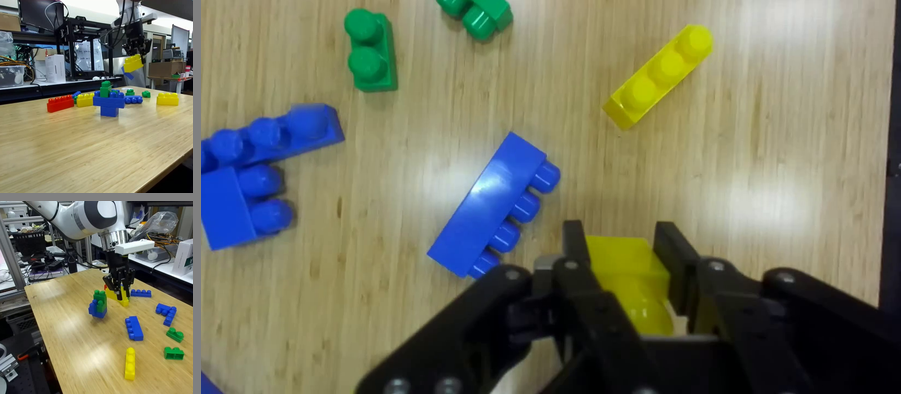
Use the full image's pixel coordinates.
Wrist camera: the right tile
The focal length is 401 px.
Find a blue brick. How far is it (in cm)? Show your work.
Position in the image: (489, 206)
Endpoints: (454, 273), (538, 150)
Size in pixels = sqrt((538 - 454)**2 + (273 - 150)**2) = 149 px
Real size ~ 12.5 cm
Depth = focal length * real size / size in pixels = 401 * 12.5 / 149 = 33.6 cm
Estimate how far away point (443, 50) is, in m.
0.368
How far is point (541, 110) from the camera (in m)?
0.372
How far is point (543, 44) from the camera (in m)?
0.373
